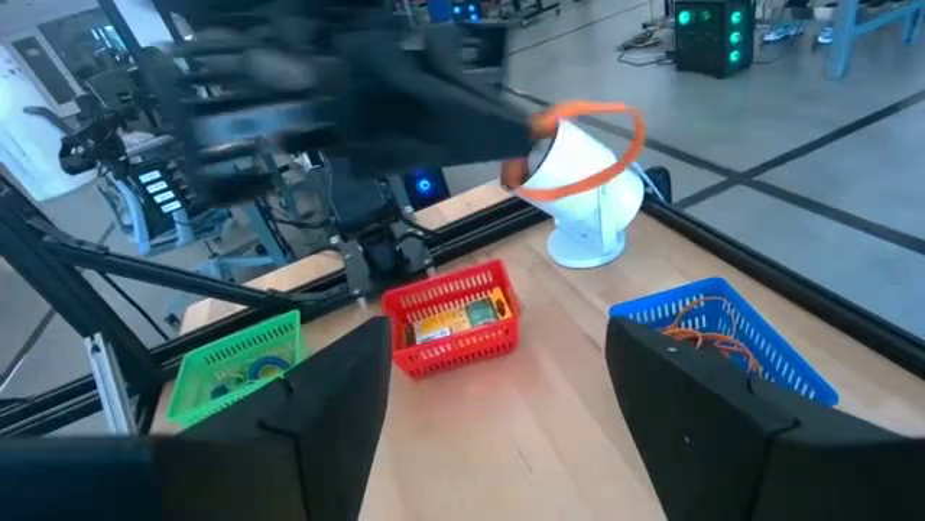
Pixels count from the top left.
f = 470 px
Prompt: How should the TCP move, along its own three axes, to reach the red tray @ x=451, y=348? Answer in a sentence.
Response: Using the gripper's own axes, the move from the fingertips to the red tray @ x=451, y=348 is 2.1 cm to the left, 21.1 cm down and 34.0 cm forward.

